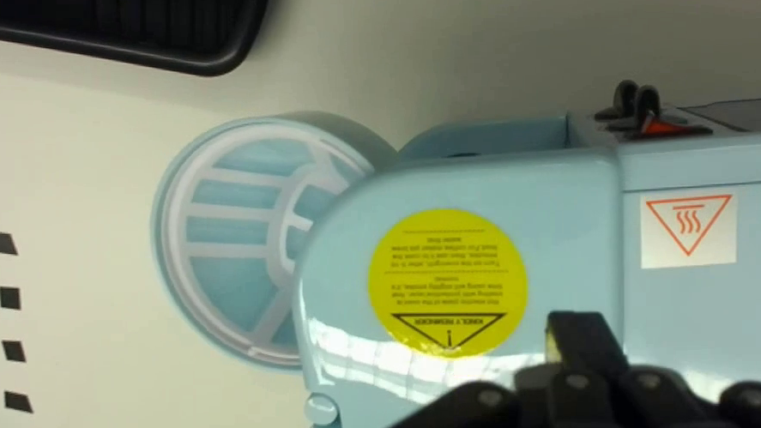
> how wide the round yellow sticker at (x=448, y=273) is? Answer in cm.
6.4
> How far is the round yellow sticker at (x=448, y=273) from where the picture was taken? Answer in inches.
9.9
